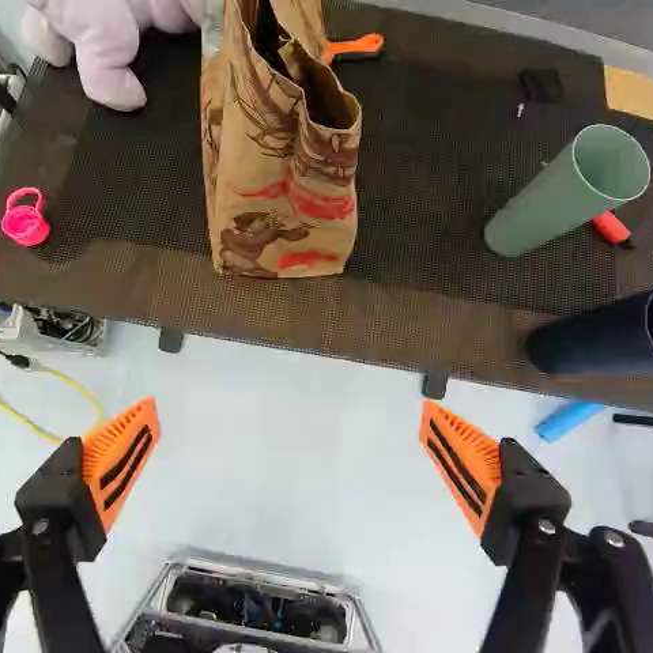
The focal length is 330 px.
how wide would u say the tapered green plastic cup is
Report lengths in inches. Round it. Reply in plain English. Width-wise, the tapered green plastic cup comes in at 3 inches.
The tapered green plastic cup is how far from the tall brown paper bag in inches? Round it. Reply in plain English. distance from the tall brown paper bag to the tapered green plastic cup is roughly 13 inches
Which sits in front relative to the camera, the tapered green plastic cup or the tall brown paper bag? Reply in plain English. The nearer to the camera, of the tapered green plastic cup and the tall brown paper bag, is the tall brown paper bag.
